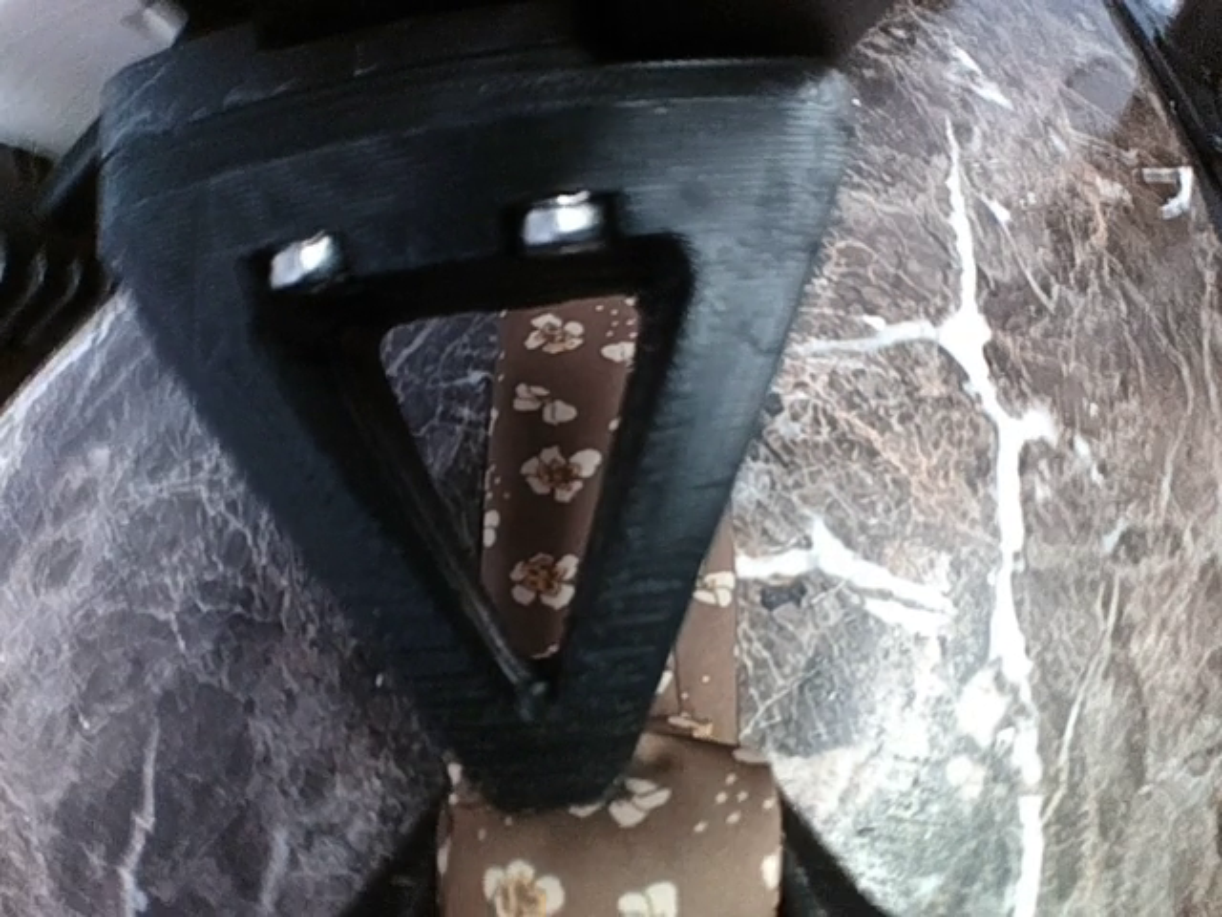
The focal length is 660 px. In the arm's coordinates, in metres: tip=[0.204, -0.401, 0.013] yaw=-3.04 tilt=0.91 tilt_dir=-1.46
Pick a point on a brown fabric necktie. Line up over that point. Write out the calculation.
Brown fabric necktie: pixel (684, 839)
Spot straight below the gripper: (610, 808)
Offset right in the image ~ 0.010 m
Offset up in the image ~ -0.003 m
Image right, in the arm's axes = (cos(yaw), sin(yaw)) = (cos(-3.04), sin(-3.04)) = (-0.995, -0.101)
Image up, in the arm's axes = (-sin(yaw), cos(yaw)) = (0.101, -0.995)
Move = offset right * image right + offset up * image up = 0.010 * (-0.995, -0.101) + (-0.003) * (0.101, -0.995) = (-0.010, 0.002) m
Goal = tip + move = (0.204, -0.401) + (-0.010, 0.002) = (0.194, -0.399) m
Length of the move = sqrt((-0.010)**2 + 0.002**2) = 0.010 m
Lined up already (within 0.02 m)? 0.010 < 0.02, so yes
